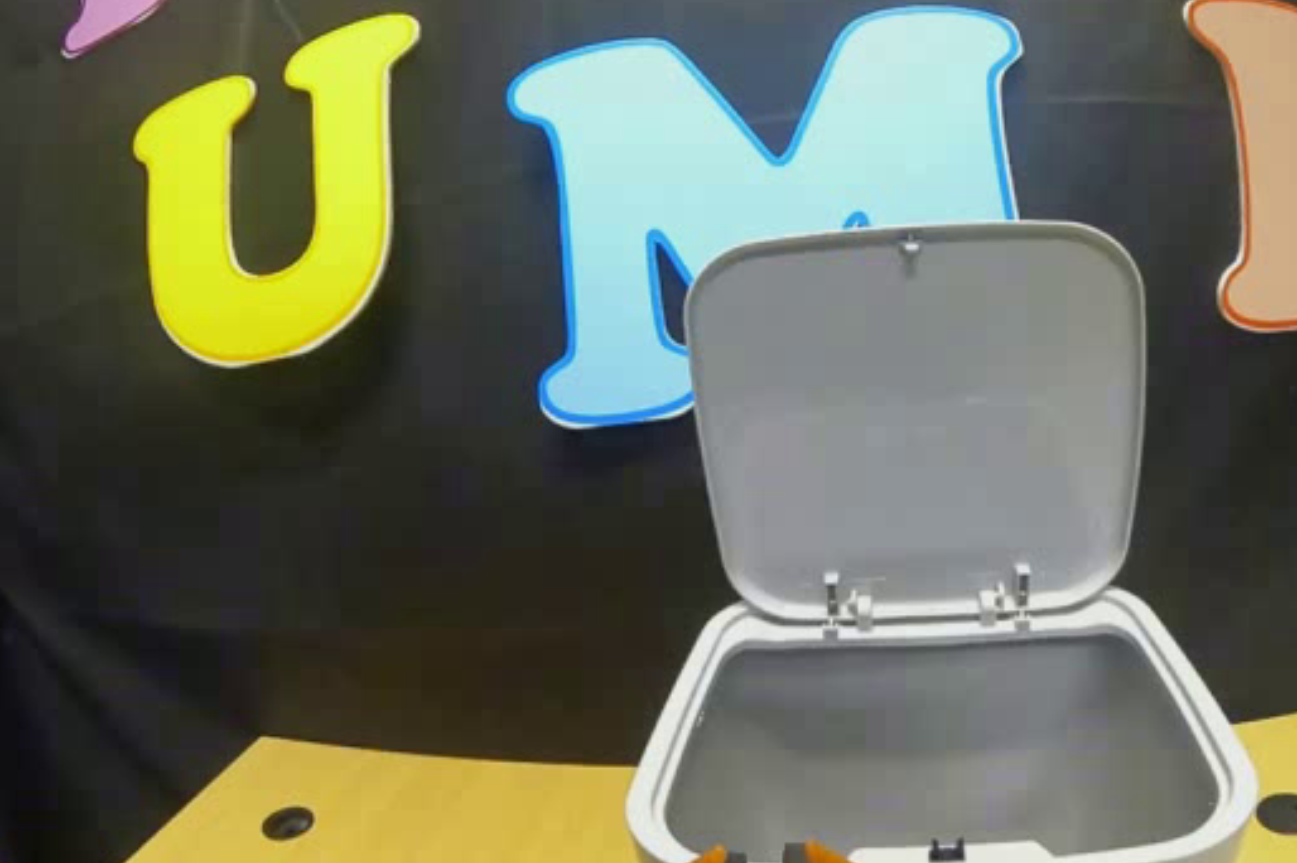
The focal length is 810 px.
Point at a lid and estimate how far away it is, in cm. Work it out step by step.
Location: (917, 357)
Edges: (700, 431), (1141, 412)
Size in the image = √((1141 - 700)² + (431 - 412)²) = 441 px
Real size ≈ 18.9 cm
Depth = focal length · real size / size in the image = 810 · 18.9 / 441 = 34.7 cm
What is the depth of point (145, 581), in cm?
65.2
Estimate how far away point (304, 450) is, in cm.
59.1
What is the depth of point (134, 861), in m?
0.517
